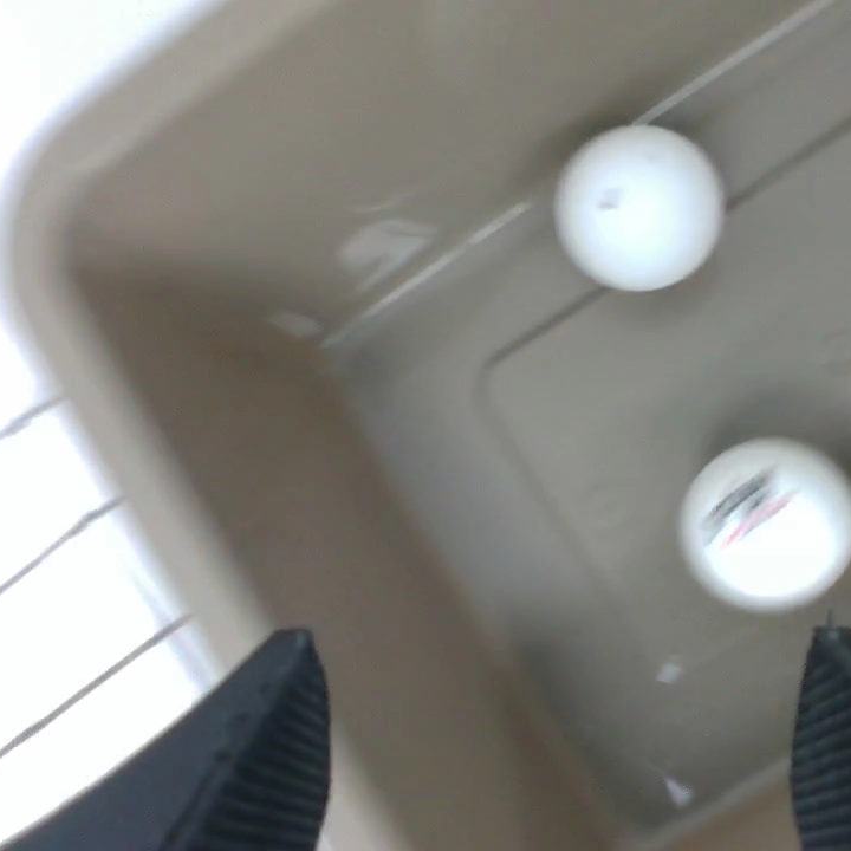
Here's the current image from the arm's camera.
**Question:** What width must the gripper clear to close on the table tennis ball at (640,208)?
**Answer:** My estimate is 3.9 centimeters.

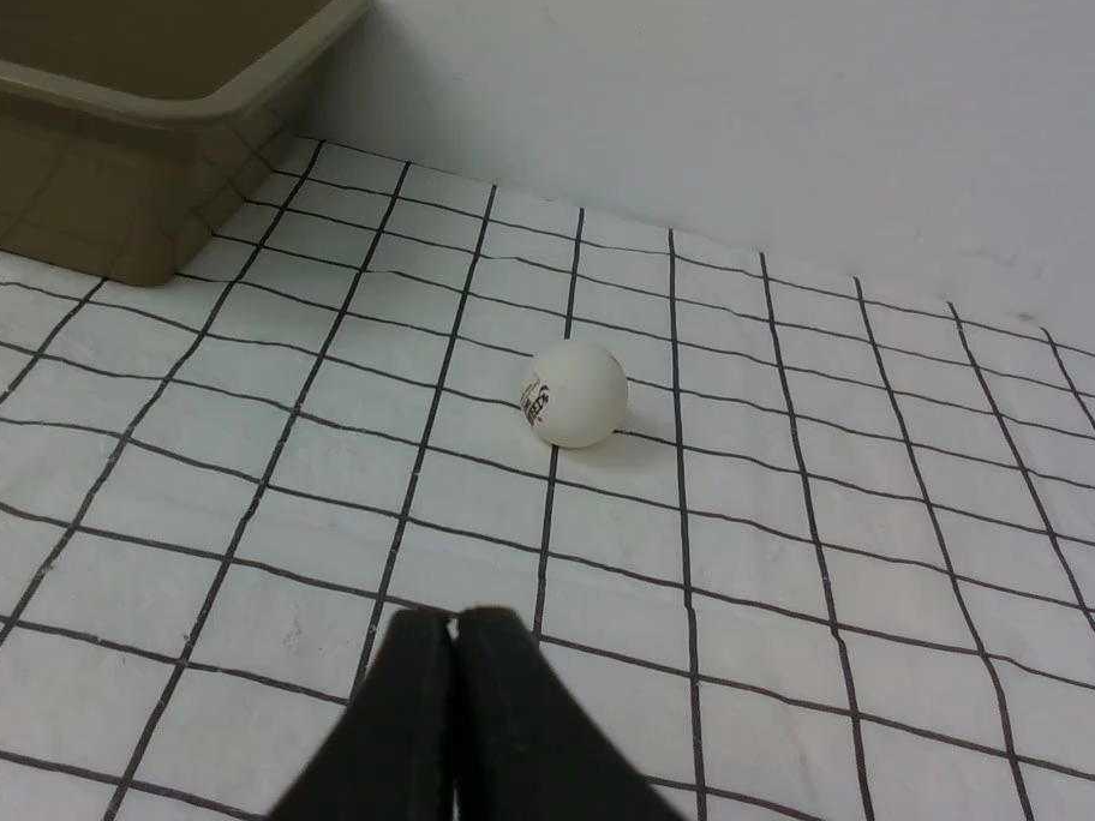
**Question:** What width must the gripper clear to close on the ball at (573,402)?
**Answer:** My estimate is 4.0 centimeters.

